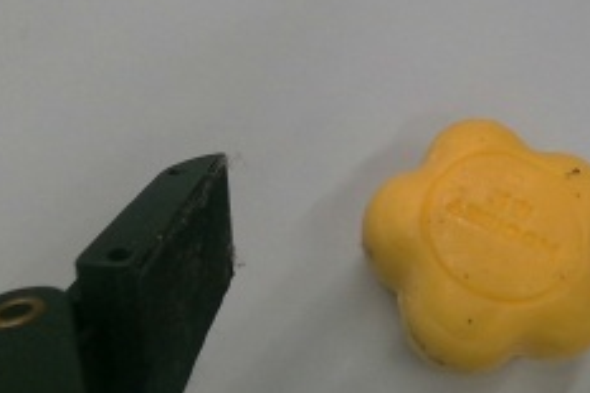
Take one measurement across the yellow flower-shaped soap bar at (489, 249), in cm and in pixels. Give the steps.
True size ≈ 6.1 cm
Opposite edges: (470, 120), (506, 361)
Size in pixels = √((506 − 470)² + (361 − 120)²) = 244 px
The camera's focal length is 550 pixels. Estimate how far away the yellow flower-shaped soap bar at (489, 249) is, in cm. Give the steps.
Distance = focal length × true size ÷ size in pixels = 550 × 6.1 ÷ 244 = 13.8 cm
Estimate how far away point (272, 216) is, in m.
0.170
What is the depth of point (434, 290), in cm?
12.7
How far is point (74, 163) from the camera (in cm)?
17.9
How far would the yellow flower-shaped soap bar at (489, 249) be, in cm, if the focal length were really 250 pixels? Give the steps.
Distance = focal length × true size ÷ size in pixels = 250 × 6.1 ÷ 244 = 6.2 cm
